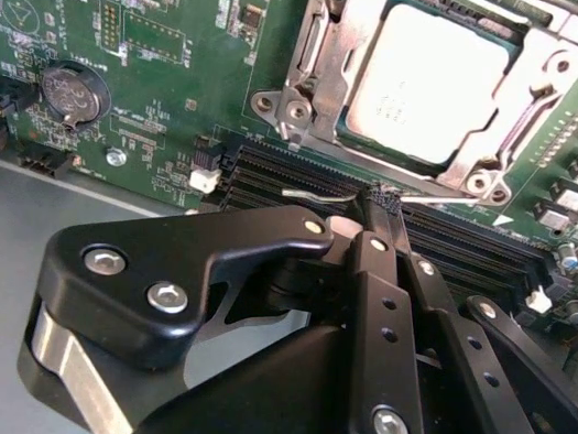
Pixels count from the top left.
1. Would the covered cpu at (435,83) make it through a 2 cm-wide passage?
No.
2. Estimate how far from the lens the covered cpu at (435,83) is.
Maybe 134 mm.
